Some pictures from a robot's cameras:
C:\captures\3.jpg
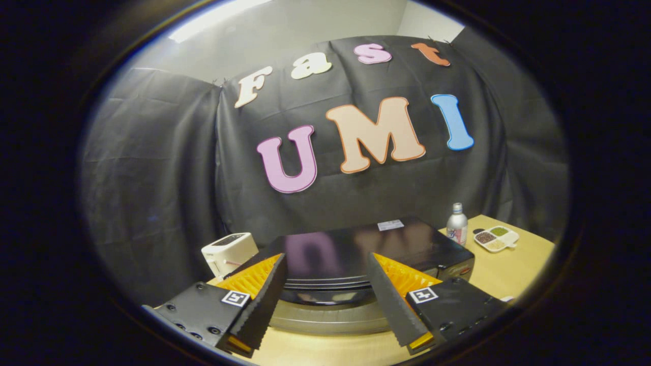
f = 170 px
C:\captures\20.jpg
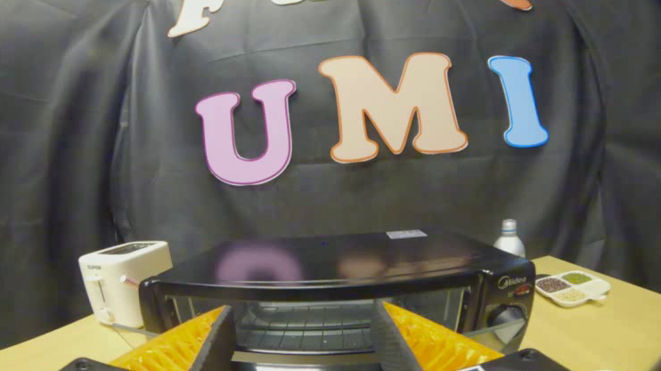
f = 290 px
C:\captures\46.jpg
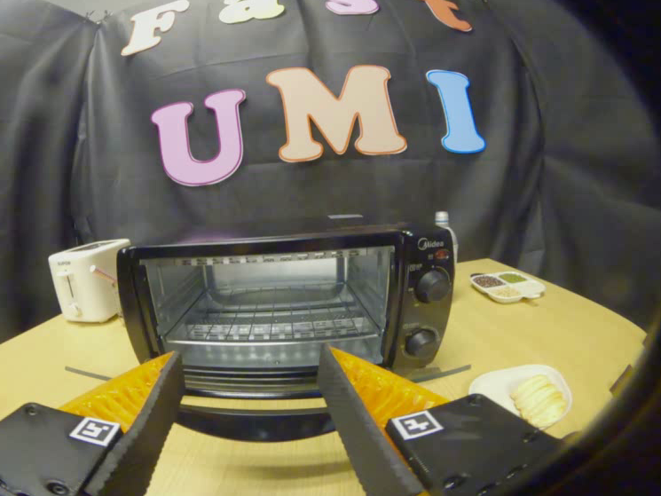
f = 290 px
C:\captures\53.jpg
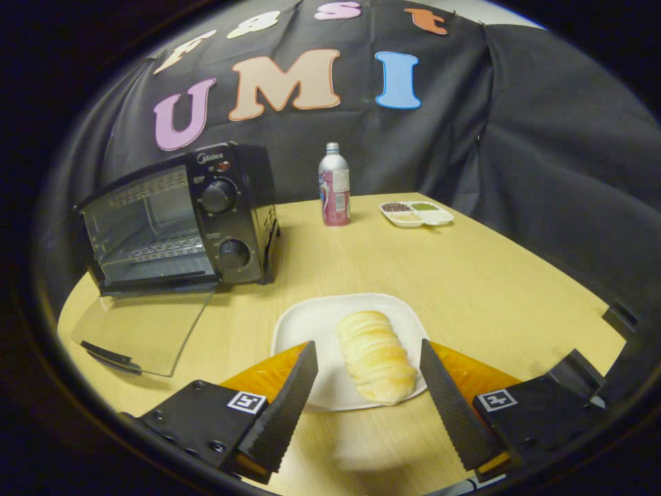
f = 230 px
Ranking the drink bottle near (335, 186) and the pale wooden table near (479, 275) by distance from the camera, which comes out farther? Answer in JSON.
{"answer": "drink bottle"}
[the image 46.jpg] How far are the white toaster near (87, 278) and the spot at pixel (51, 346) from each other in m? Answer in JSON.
{"answer_m": 0.173}
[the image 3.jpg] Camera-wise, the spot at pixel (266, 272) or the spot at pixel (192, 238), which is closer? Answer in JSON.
{"answer": "spot at pixel (266, 272)"}
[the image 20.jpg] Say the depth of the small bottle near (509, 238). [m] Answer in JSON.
{"answer_m": 0.414}
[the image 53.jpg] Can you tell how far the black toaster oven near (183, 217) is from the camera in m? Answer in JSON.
{"answer_m": 0.413}
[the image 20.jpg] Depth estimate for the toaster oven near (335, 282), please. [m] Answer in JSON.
{"answer_m": 0.210}
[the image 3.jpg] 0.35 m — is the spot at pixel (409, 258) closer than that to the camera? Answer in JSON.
{"answer": true}
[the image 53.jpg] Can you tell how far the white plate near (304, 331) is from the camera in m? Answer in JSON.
{"answer_m": 0.216}
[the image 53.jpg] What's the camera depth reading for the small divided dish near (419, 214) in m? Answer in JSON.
{"answer_m": 0.474}
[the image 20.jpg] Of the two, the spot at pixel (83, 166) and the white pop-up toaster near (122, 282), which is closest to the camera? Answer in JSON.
{"answer": "white pop-up toaster near (122, 282)"}
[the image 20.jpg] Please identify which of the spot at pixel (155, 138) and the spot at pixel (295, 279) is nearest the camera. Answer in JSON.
{"answer": "spot at pixel (295, 279)"}
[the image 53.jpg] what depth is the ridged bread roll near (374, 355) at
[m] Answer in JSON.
{"answer_m": 0.152}
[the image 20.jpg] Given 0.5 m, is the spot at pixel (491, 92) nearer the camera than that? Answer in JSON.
{"answer": false}
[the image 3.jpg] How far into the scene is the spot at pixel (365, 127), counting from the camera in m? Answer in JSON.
{"answer_m": 0.602}
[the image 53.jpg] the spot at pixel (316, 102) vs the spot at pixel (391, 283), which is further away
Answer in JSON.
{"answer": "spot at pixel (316, 102)"}
